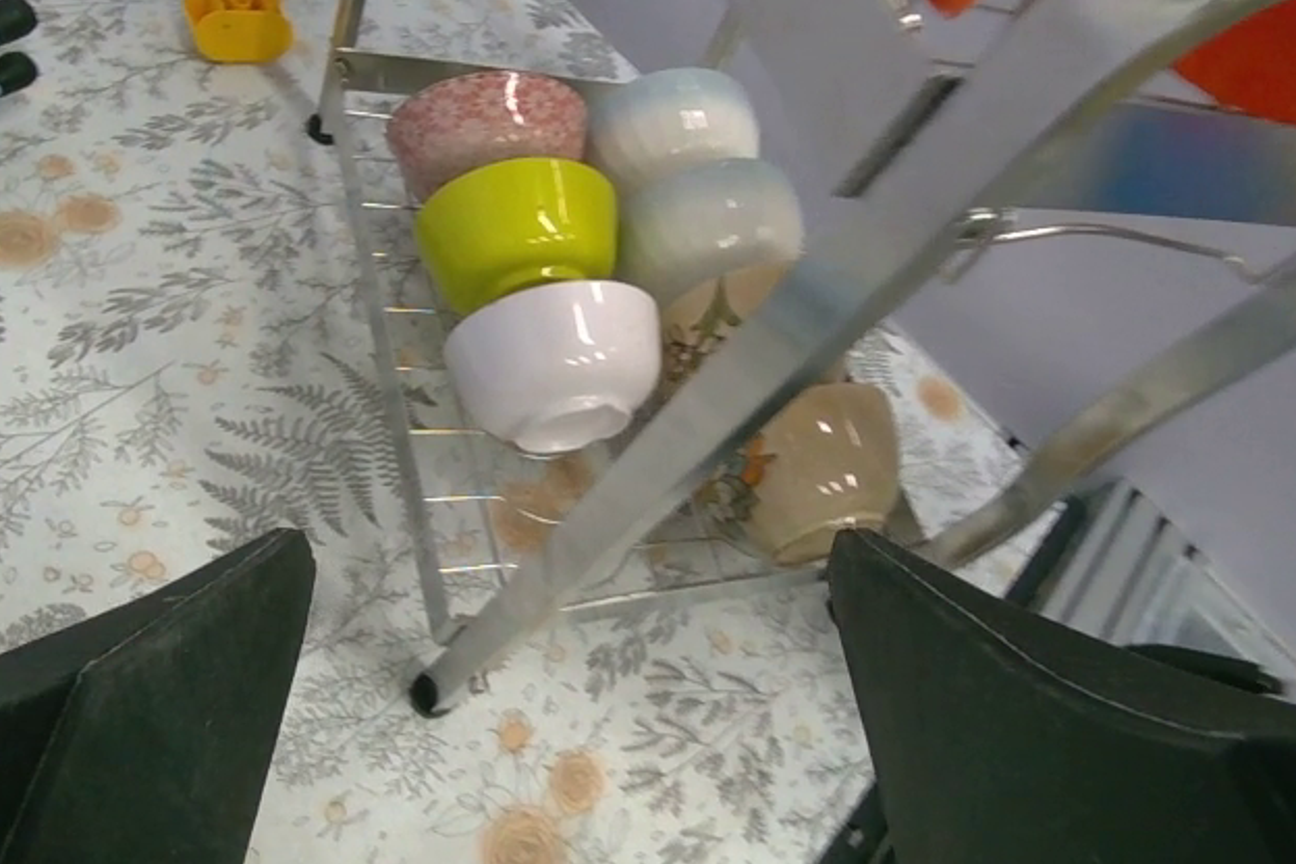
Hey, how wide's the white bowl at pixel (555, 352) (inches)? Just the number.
4
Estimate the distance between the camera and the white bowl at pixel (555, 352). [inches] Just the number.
16
